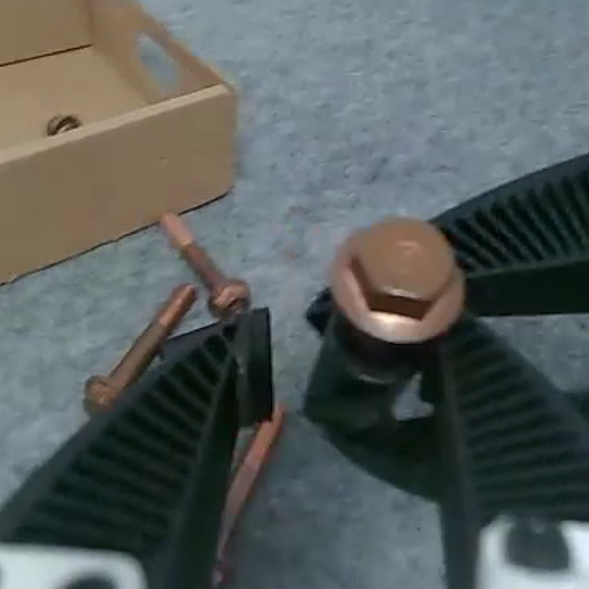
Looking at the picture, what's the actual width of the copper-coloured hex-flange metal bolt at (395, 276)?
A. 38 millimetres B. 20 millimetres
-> B.
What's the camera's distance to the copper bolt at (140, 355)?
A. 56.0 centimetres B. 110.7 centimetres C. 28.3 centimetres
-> C.
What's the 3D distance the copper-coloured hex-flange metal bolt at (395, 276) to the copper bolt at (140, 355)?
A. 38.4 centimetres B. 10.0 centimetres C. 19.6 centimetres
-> C.
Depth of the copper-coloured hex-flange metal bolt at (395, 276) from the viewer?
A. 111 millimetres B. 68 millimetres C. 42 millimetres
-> A.
